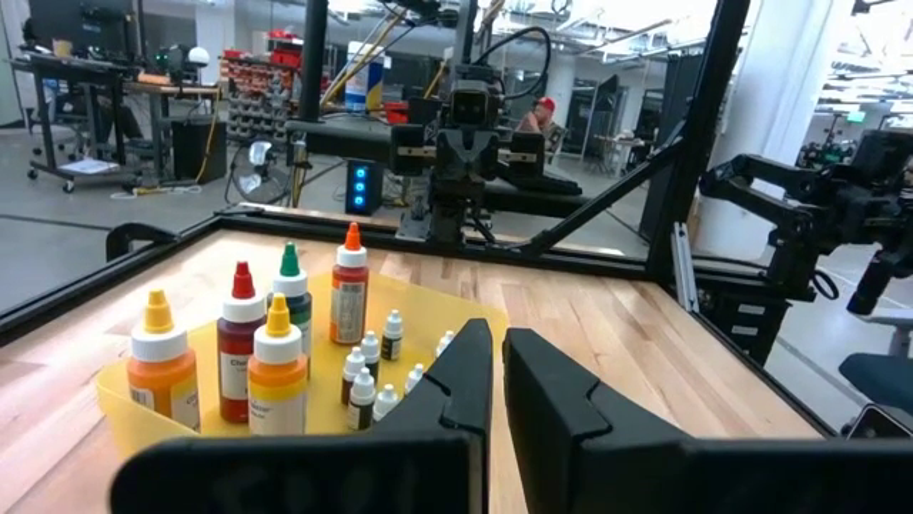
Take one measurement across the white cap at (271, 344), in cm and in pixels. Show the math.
Actual span ≈ 2.6 cm
Edge pixels: (254, 344), (300, 344)
Apparent span = 300 - 254 = 46 px
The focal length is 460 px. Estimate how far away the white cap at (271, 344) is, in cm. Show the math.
Distance = focal length × actual span / apparent span = 460 × 2.6 / 46 = 26.0 cm
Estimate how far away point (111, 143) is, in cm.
342.4
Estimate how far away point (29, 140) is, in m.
3.593
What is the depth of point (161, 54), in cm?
335.1
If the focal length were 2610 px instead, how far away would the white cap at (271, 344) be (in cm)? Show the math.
Distance = focal length × actual span / apparent span = 2610 × 2.6 / 46 = 147.5 cm
